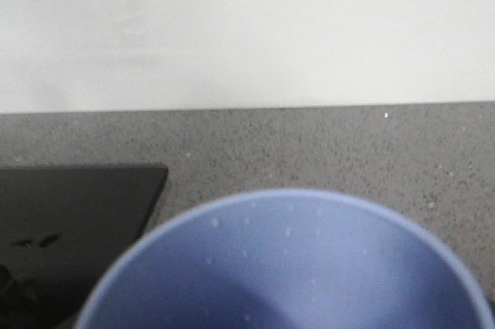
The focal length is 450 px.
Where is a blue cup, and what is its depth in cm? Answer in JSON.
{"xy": [279, 306], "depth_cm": 12.8}
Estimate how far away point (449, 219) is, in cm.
28.6
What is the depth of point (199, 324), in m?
0.12
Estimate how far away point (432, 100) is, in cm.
40.4
